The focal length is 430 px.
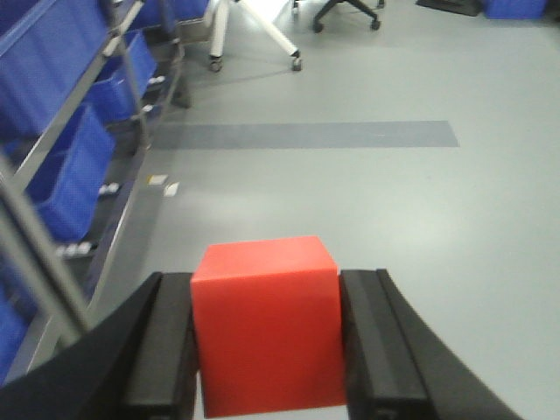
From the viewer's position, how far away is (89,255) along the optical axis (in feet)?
3.731

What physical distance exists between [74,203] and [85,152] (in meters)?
0.174

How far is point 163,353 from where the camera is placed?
86 mm

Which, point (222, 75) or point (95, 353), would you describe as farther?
point (222, 75)

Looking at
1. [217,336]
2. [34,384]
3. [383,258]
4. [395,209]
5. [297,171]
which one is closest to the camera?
[34,384]

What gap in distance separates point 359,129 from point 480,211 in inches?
24.77

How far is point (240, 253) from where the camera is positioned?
11.2 cm

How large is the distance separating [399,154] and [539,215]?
54.7cm

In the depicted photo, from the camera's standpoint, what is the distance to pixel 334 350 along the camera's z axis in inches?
4.09

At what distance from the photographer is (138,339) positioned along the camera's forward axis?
0.286ft

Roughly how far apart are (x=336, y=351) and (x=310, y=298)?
15mm

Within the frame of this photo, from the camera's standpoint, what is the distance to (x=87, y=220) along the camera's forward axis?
1.208 metres

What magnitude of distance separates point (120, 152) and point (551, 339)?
1415 mm

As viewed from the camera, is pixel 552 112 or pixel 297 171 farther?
pixel 552 112

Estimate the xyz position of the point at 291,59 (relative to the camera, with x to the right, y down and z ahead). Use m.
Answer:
(0.132, -0.753, 2.464)

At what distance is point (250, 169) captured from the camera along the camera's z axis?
1.769m

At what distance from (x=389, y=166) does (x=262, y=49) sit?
121.2 cm

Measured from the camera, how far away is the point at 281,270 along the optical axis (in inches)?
3.89

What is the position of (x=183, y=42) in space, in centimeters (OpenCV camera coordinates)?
(-40.3, -70.7, 206.3)

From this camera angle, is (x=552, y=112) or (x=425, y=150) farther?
(x=552, y=112)

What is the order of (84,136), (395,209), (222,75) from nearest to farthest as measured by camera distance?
(84,136)
(395,209)
(222,75)

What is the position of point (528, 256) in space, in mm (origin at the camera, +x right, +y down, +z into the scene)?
(840, 211, 1414)

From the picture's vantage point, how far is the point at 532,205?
157.8 centimetres
